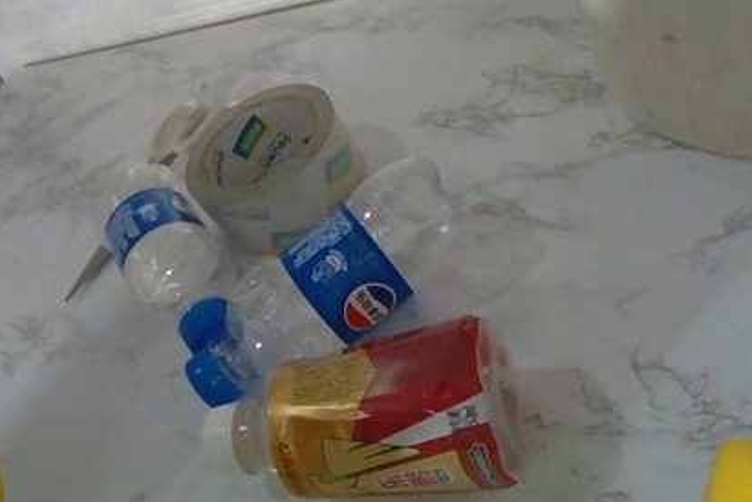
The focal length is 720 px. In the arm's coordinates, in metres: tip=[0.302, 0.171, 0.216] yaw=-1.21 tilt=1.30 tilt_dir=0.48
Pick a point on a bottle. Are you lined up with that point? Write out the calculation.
Bottle: at (405, 240)
Where the gripper would land if lowered vertically: below the image
Error right in the image ≈ -0.044 m
Error up in the image ≈ 0.209 m
Image right, in the arm's axes = (cos(yaw), sin(yaw)) = (cos(-1.21), sin(-1.21)) = (0.353, -0.936)
Image up, in the arm's axes = (-sin(yaw), cos(yaw)) = (0.936, 0.353)
Move = error right · image right + error up · image up = -0.044 · (0.353, -0.936) + 0.209 · (0.936, 0.353) = (0.180, 0.115) m
Goal = tip + move = (0.302, 0.171) + (0.180, 0.115) = (0.482, 0.286) m
Length of the move = √(0.180² + 0.115²) = 0.214 m
Lined up (within 0.02 m)? 0.214 ≥ 0.02, so no
